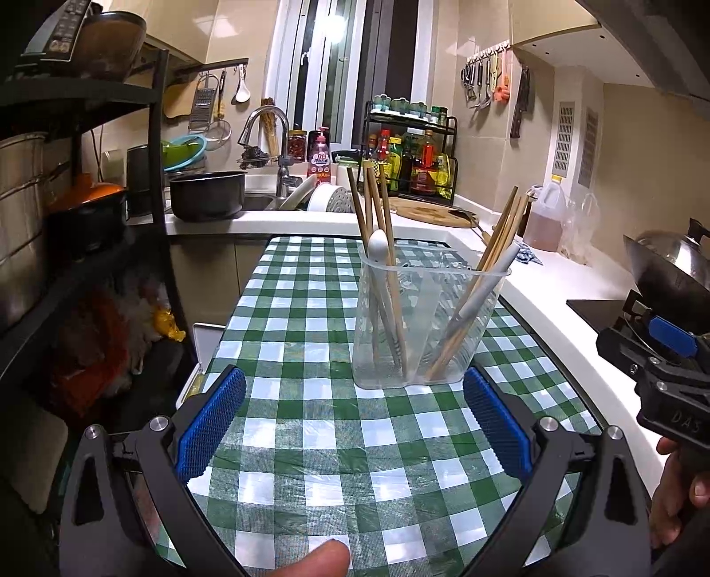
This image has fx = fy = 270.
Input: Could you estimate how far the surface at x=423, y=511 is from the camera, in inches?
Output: About 6.5 in.
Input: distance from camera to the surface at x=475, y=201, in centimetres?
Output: About 94.3 cm.
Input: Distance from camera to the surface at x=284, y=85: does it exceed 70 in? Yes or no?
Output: No.
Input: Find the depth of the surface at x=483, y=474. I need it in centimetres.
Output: About 19.5 cm.
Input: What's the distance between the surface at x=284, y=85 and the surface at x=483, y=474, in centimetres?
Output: About 150.6 cm.
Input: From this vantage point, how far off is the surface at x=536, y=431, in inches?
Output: About 2.5 in.
